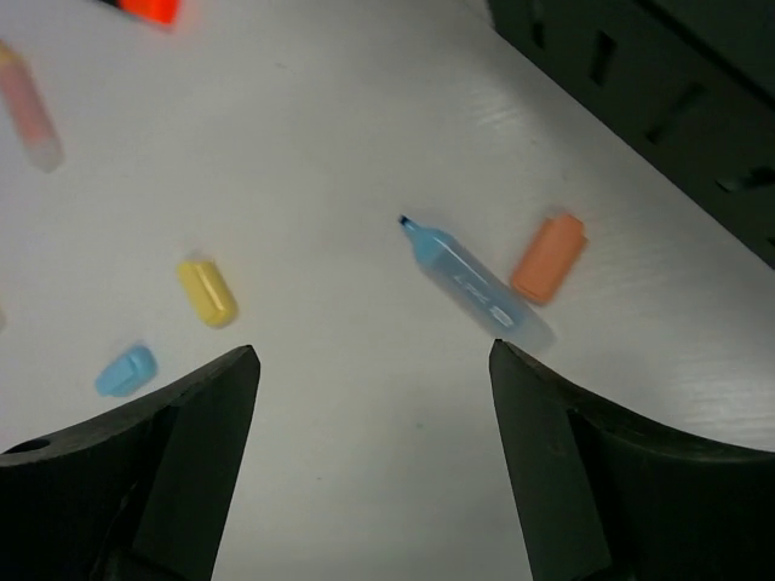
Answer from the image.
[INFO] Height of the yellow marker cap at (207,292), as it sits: 1.7cm
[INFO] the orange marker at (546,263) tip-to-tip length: 4.5cm
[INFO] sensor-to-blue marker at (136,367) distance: 33.0cm
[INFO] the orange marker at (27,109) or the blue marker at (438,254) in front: the blue marker
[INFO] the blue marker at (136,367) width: 2.6cm
